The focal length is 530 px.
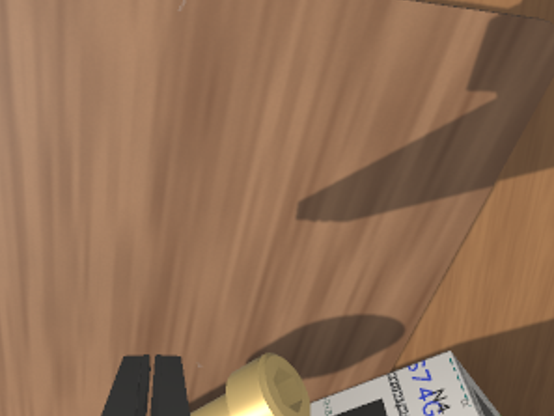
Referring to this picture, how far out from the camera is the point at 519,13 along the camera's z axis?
0.381 ft

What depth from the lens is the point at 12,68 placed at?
0.109 metres

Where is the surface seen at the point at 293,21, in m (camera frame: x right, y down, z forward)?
(0.003, -0.040, 0.110)

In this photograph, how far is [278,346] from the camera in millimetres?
180

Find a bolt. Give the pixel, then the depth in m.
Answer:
(250, 411), 0.165 m

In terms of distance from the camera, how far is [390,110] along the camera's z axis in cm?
12.7

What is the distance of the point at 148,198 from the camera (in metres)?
0.137

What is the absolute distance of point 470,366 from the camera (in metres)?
0.196

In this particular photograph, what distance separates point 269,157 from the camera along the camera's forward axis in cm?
13.2

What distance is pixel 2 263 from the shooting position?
0.147 m
